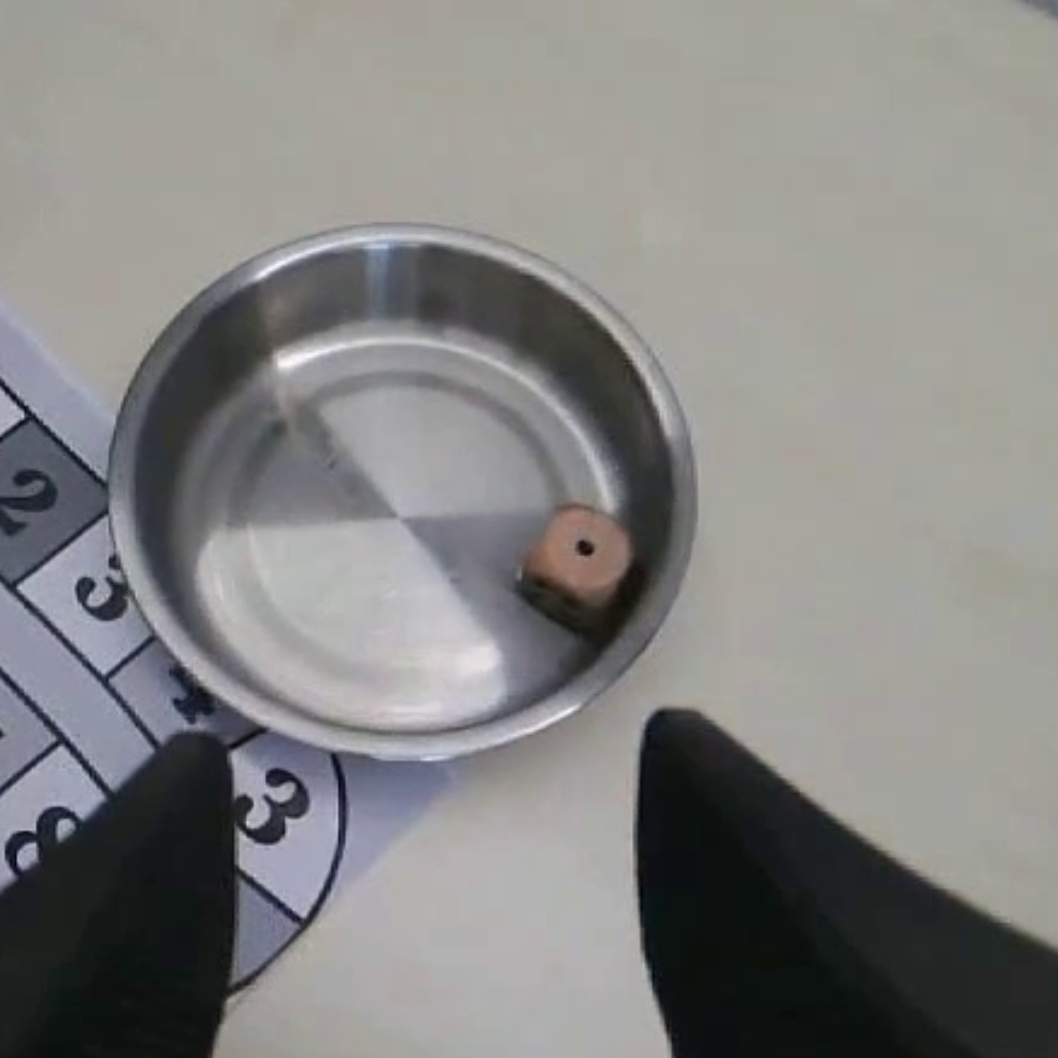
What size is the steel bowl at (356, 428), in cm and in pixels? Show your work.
Actual span ≈ 18.3 cm
Opposite edges: (109, 491), (694, 491)
Apparent span = 694 − 109 = 585 px
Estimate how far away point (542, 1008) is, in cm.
35.0
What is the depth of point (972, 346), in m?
0.44
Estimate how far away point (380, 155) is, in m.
0.47
